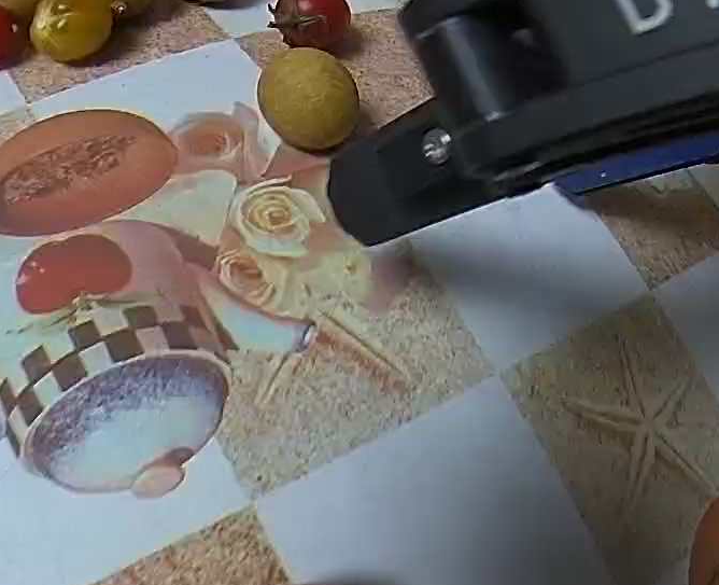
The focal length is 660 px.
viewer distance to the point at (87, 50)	17.2 cm.
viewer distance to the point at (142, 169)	16.0 cm.
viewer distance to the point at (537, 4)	5.5 cm.
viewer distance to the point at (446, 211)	10.7 cm.
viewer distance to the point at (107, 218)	15.1 cm.
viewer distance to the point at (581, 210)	19.2 cm.
